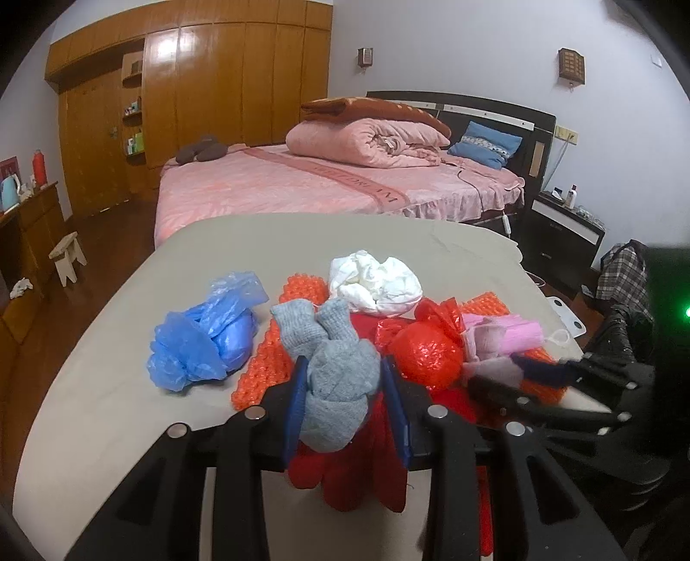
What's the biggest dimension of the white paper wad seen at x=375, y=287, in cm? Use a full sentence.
Along its longest axis, the white paper wad seen at x=375, y=287 measures 7 centimetres.
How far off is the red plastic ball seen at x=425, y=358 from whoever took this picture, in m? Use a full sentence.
In this image, the depth of the red plastic ball seen at x=425, y=358 is roughly 0.15 metres.
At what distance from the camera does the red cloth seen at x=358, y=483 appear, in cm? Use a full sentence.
In this image, the depth of the red cloth seen at x=358, y=483 is roughly 12 centimetres.
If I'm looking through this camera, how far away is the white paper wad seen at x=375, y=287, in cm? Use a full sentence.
The estimated depth of the white paper wad seen at x=375, y=287 from the camera is 20 centimetres.
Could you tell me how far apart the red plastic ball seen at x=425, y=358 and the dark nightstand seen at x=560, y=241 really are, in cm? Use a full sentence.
A string stretched from the red plastic ball seen at x=425, y=358 to the dark nightstand seen at x=560, y=241 would measure 155 centimetres.
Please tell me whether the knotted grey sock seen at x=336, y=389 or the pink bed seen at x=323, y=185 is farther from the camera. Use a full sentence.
Comparing how far the knotted grey sock seen at x=336, y=389 and the pink bed seen at x=323, y=185 are from the camera, the farther is the pink bed.
